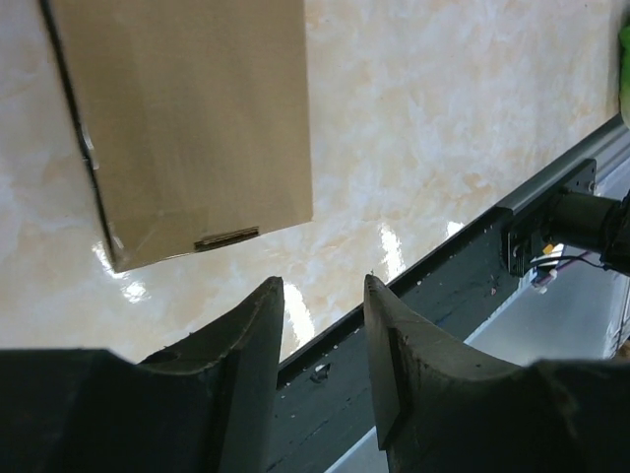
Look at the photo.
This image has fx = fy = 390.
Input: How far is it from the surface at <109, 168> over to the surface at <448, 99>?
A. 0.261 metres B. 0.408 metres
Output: A
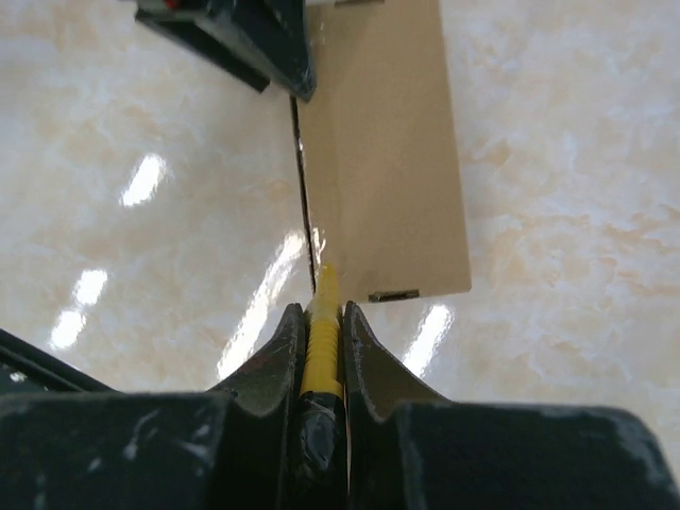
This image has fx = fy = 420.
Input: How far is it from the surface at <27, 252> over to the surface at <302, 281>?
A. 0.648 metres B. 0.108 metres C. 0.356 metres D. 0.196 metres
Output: D
